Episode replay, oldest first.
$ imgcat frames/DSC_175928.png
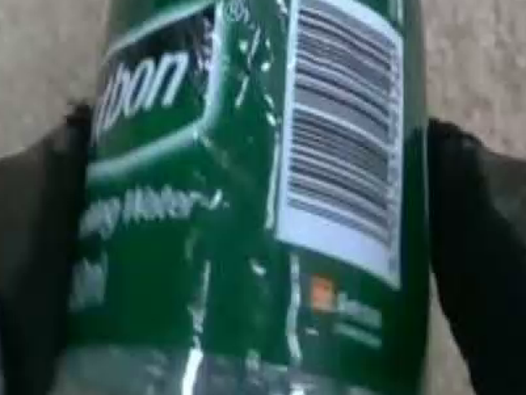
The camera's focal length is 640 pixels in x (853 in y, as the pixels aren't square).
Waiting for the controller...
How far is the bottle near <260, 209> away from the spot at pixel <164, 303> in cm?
1.8 centimetres
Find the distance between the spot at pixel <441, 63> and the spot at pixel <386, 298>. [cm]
7.6 centimetres
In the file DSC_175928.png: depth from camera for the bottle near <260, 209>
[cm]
9.7 centimetres
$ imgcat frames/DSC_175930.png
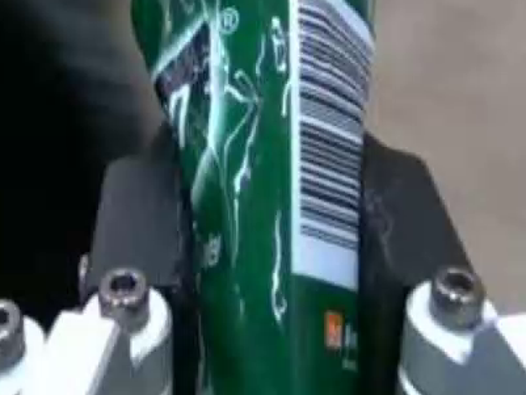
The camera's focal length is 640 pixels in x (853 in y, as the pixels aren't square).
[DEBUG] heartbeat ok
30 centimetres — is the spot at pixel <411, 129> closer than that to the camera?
nope
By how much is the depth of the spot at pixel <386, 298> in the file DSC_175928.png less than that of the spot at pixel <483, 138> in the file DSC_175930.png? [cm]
55.7 centimetres
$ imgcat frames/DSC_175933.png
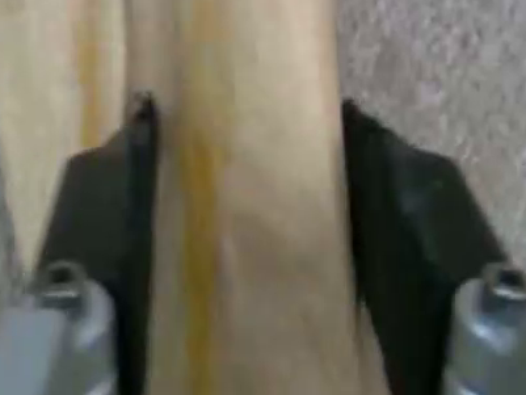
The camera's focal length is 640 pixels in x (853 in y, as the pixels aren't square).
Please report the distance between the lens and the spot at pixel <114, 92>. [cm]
12.9 centimetres
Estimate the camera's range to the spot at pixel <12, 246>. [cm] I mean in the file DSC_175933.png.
13.3 centimetres
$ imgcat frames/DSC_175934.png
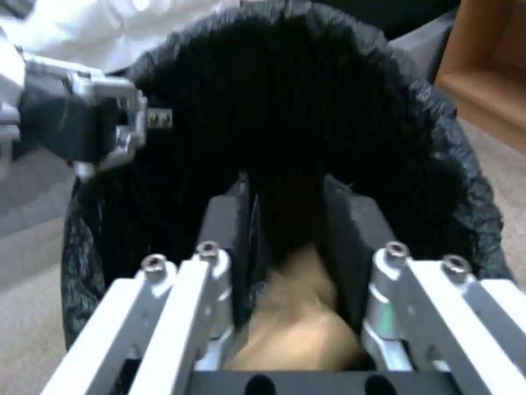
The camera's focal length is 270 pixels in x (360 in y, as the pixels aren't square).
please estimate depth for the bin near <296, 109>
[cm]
26.3 centimetres
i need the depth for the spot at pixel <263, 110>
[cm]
26.1 centimetres
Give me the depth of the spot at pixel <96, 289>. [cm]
15.7 centimetres
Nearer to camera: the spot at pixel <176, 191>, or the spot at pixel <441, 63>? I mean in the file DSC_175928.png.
the spot at pixel <176, 191>
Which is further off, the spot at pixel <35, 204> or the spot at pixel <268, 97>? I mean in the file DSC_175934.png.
the spot at pixel <35, 204>
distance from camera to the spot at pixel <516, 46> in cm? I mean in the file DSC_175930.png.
71.4 centimetres
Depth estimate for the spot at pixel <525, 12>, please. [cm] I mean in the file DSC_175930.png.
73.6 centimetres
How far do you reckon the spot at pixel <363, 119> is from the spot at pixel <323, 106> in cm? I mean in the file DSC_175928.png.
0.8 centimetres
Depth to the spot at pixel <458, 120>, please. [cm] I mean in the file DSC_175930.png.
67.7 centimetres
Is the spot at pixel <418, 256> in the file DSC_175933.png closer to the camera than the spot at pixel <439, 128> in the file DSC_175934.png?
yep
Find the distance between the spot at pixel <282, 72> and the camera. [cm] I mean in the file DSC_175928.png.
10.2 centimetres
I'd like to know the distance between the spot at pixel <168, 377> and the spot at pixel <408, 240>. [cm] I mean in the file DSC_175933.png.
5.4 centimetres
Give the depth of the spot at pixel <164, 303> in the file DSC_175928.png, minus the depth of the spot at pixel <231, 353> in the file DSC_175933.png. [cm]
-2.9 centimetres
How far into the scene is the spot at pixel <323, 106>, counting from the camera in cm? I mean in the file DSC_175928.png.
10.4 centimetres
